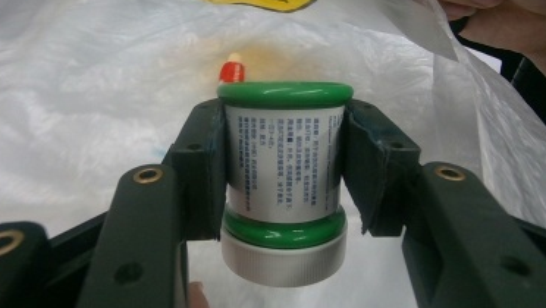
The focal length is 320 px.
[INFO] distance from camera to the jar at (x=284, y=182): 8 cm
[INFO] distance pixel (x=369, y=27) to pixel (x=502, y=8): 20 cm
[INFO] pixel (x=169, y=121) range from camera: 25 cm
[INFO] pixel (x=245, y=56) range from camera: 32 cm
